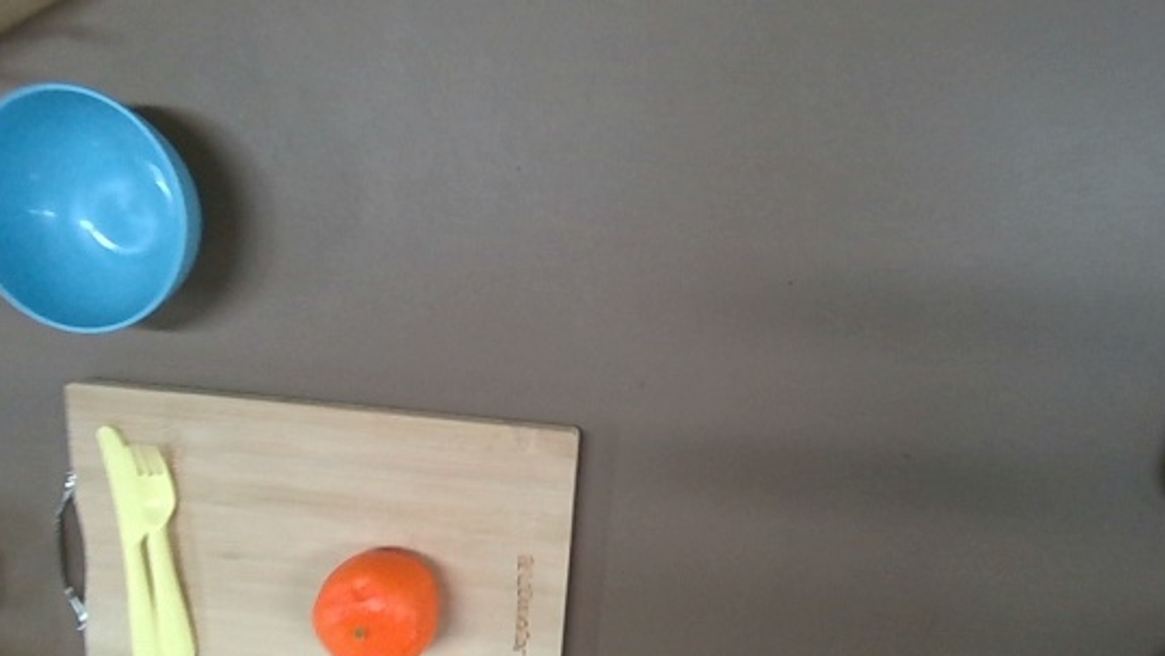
**The orange at 375,615 is bigger than the wooden board at 289,486 in real life: false or true?**
false

**On a crowded shelf, which would be easier to squeeze into a gap, the wooden board at 289,486 or the orange at 375,615?**
the orange

